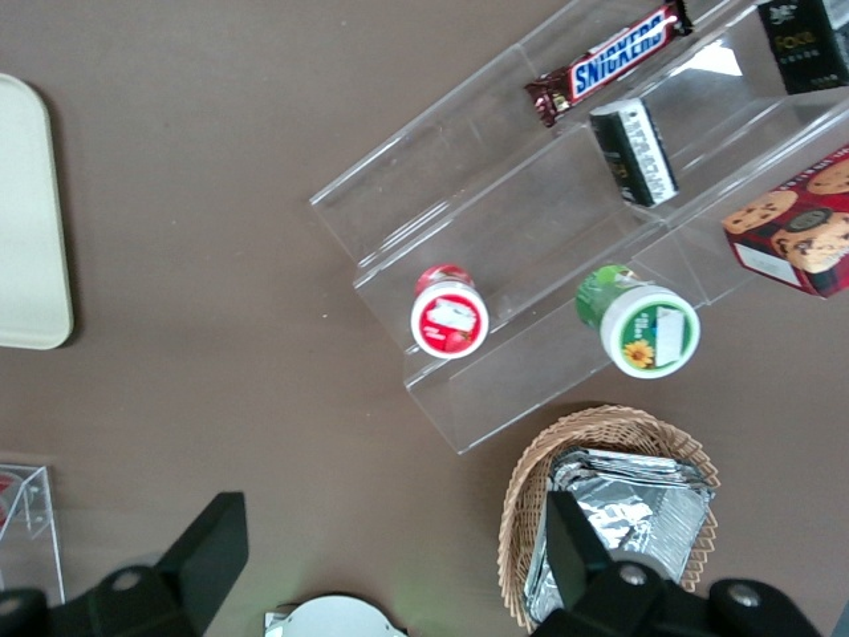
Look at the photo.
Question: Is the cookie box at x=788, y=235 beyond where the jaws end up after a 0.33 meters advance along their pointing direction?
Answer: No

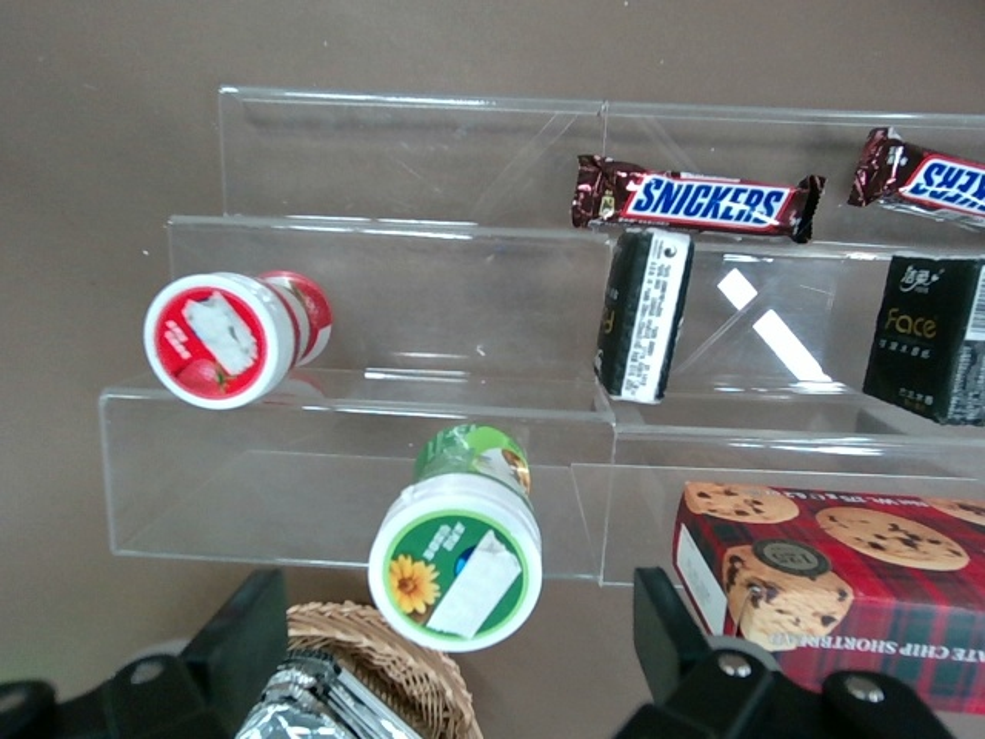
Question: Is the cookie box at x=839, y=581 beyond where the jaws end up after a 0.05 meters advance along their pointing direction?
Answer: No

